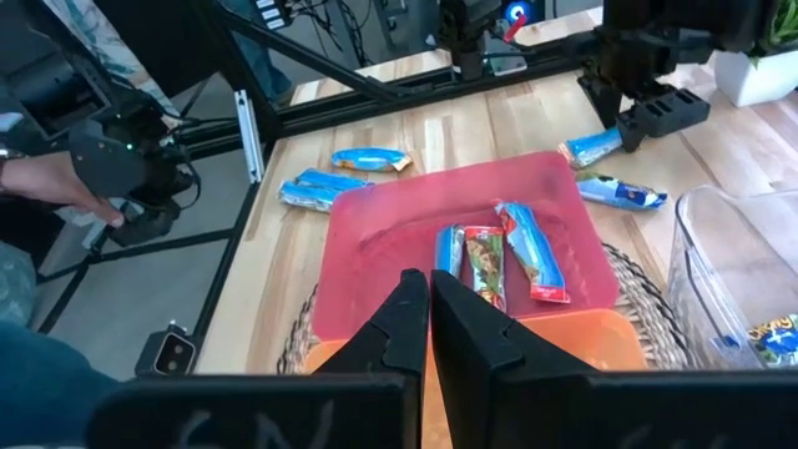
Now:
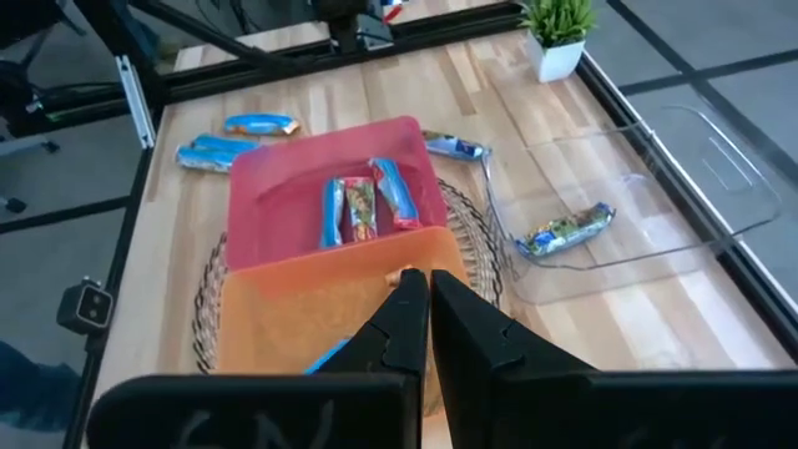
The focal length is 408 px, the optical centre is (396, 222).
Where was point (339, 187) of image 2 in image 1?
[457, 238]
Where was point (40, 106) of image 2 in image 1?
[171, 140]
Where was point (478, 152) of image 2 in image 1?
[651, 200]
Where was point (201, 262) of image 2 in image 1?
[290, 316]
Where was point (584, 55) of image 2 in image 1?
out of view
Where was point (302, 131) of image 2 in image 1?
[414, 168]
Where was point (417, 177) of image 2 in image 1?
[559, 230]
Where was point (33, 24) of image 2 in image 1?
[196, 76]
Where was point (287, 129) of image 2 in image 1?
[397, 165]
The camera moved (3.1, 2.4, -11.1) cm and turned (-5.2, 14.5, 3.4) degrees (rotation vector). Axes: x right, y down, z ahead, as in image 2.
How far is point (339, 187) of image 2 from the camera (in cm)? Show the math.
Same point in image 1: (457, 238)
Lens distortion: small
Without the rotation = (457, 238) rotated by (5.2, -14.5, -3.4) degrees = (353, 200)
Parallax in x = 353 − 339 = 14 px
Pixels from centre = 353 − 396 = -43 px
Depth = (focal length × move right − pixels from centre × move ahead) ÷ parallax = (408 × 3.1 − (-43) × (-11.1)) ÷ 14 = (1264.8 − 477.3) ÷ 14 = 787.5 ÷ 14 = 56.2 cm
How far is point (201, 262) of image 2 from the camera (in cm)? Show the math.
Same point in image 1: (290, 316)
Lens distortion: small
Without the rotation = (290, 316) rotated by (5.2, -14.5, -3.4) degrees = (178, 295)
Parallax in y = 295 − 262 = 33 px
Pixels from centre = 295 − 222 = 73 px
Depth = (focal length × move down − pixels from centre × move ahead) ÷ parallax = (408 × 2.4 − 73 × (-11.1)) ÷ 33 = (979.2 − (-810.3)) ÷ 33 = 1789.5 ÷ 33 = 54.2 cm
